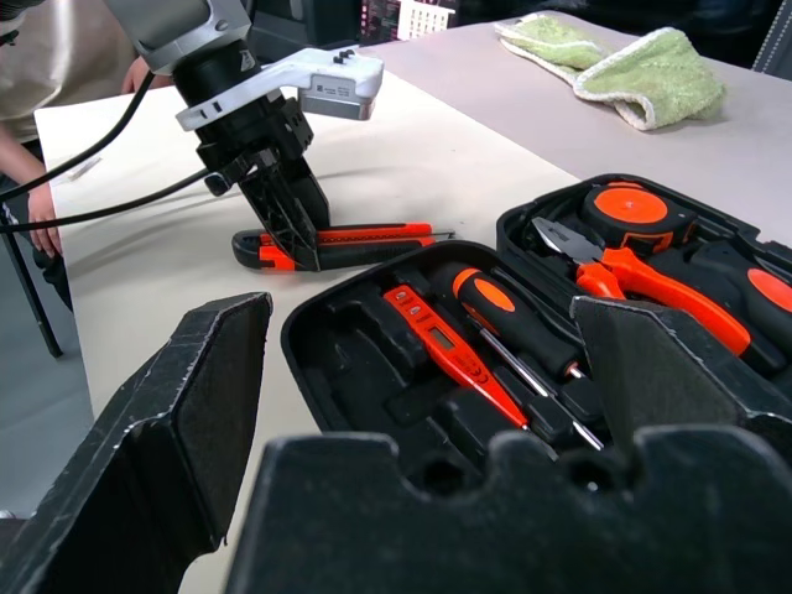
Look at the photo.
The direction the black-and-orange screwdriver seen at (515, 322) must move sideways to be horizontally centred in the image is left.
The translation of the slim orange tester screwdriver seen at (453, 354) that puts it where the black-and-orange screwdriver seen at (515, 322) is, in camera coordinates, is 1.3 inches to the right, 0.6 inches up and 0.5 inches forward.
